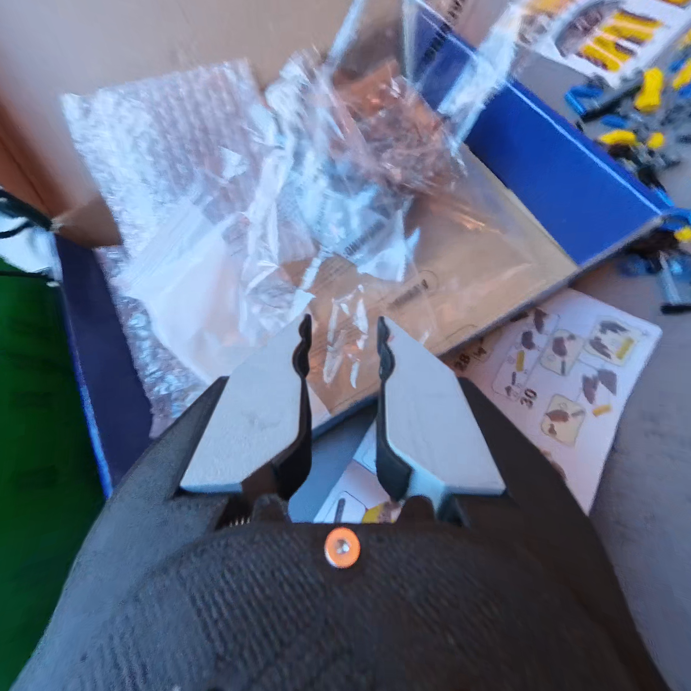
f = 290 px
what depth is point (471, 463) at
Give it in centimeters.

Approx. 6.8 centimeters

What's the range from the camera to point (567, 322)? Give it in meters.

Approx. 0.199 meters

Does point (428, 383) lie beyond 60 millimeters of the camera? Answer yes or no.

Yes

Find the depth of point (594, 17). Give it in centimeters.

Approx. 25.6 centimeters

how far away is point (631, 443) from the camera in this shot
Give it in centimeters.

Approx. 17.9 centimeters

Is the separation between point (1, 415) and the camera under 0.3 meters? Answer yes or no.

Yes

